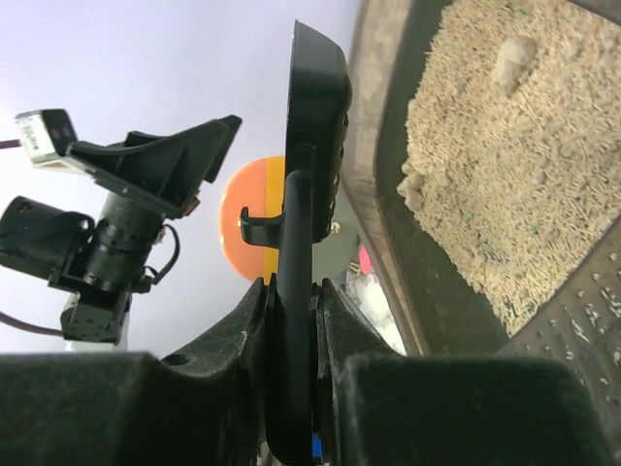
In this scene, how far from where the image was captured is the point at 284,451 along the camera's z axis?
0.089 m

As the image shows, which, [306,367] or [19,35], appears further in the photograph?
[19,35]

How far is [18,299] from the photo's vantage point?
793 millimetres

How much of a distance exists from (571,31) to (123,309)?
0.444m

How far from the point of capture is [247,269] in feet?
2.183

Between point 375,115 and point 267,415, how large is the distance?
0.354 meters

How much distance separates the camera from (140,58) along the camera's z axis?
0.734 meters

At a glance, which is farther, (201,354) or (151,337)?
(151,337)

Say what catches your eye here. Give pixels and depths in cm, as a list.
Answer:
- tray wall [387,193]: 38.2 cm
- scoop handle [296,291]: 11.7 cm

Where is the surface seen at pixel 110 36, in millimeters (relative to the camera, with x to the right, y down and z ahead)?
(-390, -382, 720)

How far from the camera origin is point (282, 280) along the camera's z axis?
0.400 ft

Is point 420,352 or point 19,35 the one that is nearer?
point 420,352

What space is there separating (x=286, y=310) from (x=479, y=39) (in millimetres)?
316

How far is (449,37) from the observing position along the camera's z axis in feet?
1.137

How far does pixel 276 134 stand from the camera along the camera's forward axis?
792mm

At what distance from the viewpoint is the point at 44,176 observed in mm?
729

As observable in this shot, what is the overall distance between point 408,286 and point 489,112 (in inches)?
6.19

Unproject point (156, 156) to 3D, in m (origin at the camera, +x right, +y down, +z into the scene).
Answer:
(-0.127, -0.064, 0.305)
